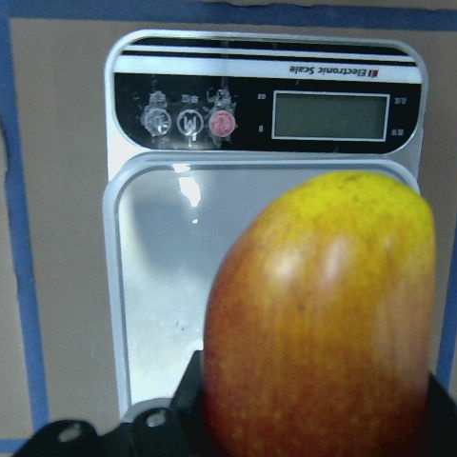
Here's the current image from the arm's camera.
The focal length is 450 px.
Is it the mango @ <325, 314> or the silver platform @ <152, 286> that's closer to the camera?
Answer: the mango
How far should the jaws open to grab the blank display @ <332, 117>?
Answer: 23mm
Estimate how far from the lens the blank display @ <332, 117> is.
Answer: 227mm
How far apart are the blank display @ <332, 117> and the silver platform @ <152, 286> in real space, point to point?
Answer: 131mm
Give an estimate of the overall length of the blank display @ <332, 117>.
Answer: 59mm
